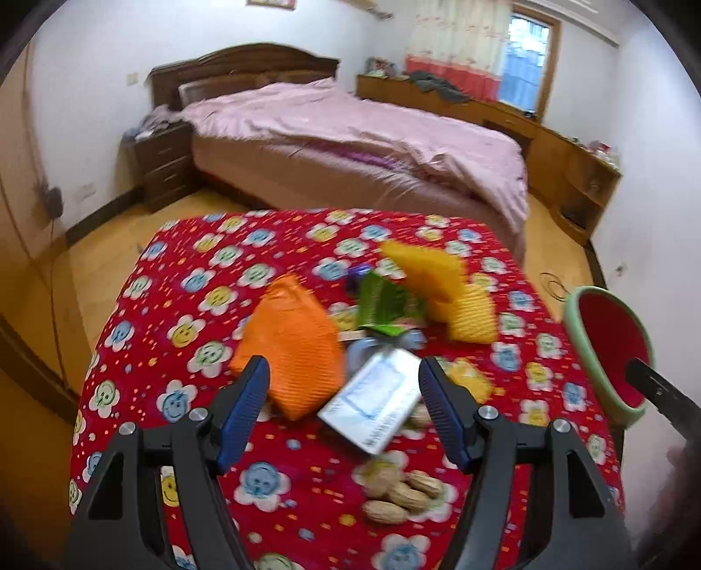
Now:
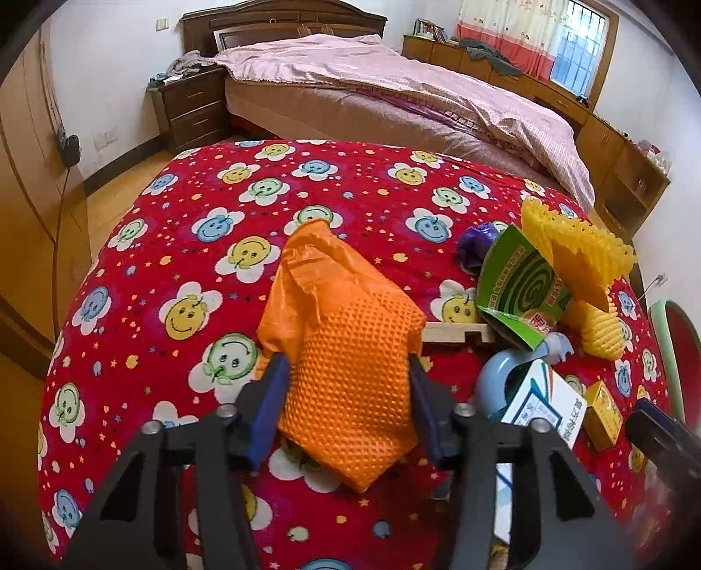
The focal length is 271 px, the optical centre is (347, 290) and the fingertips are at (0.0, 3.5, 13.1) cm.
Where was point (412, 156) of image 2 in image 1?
[329, 216]
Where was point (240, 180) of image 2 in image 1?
[209, 248]
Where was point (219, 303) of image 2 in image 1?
[203, 326]
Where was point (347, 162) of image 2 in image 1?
[281, 229]
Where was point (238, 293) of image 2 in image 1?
[213, 321]
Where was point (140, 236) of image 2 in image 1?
[147, 288]
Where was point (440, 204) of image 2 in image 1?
[341, 253]
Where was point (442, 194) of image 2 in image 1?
[345, 244]
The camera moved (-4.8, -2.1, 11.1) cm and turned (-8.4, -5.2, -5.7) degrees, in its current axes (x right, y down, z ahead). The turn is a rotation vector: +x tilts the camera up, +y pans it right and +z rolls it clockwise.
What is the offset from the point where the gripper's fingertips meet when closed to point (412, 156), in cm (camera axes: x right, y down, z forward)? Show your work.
In image 1: (329, 216)
Lens distortion: too large to triangulate
Estimated depth ≈ 26.0 cm
Right of the camera ≈ 7.0 cm
Down from the camera ≈ -14.4 cm
Offset = (right, down, depth) − fingertips = (7.0, -14.4, 26.0) − (0.0, 3.5, 13.1) = (7.0, -17.9, 12.9) cm
Would the fingertips close on that exact spot? no
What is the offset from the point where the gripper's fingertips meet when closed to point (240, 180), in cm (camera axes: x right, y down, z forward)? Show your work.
In image 1: (209, 248)
Lens distortion: too large to triangulate
Estimated depth ≈ 21.3 cm
Right of the camera ≈ -9.5 cm
Down from the camera ≈ -9.8 cm
Offset = (right, down, depth) − fingertips = (-9.5, -9.8, 21.3) − (0.0, 3.5, 13.1) = (-9.5, -13.3, 8.2) cm
Would the fingertips close on that exact spot? no
